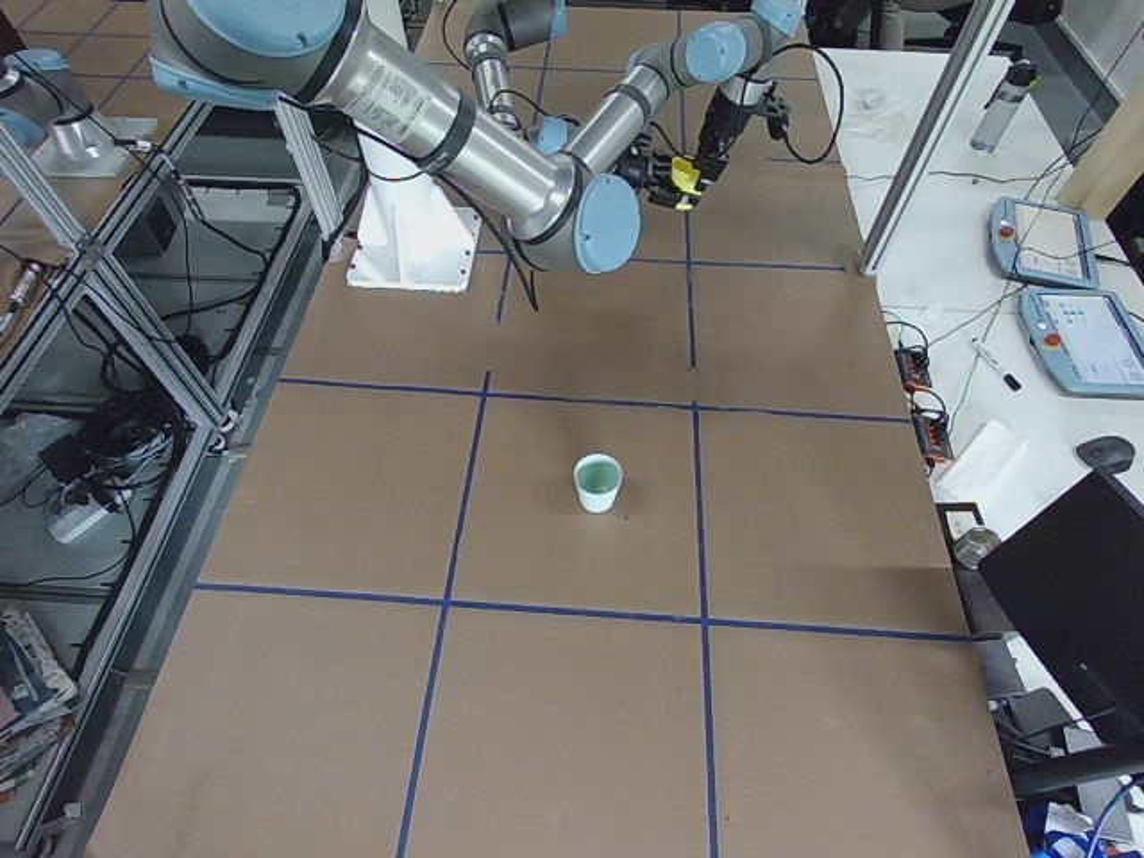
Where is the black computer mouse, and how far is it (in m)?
(1118, 453), 1.275 m
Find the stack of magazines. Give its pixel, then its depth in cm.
(38, 699), 151.3 cm
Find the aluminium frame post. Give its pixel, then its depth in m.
(980, 29), 1.017 m
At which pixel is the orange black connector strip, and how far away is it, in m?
(932, 429), 1.279 m
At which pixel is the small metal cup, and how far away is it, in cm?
(971, 549), 107.8 cm
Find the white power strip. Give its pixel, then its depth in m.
(63, 528), 1.866 m
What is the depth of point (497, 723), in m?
0.925
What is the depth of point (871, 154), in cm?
187.3
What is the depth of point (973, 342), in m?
1.457
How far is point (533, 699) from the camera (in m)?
0.941
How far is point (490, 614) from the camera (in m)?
1.010
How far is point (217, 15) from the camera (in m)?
0.524
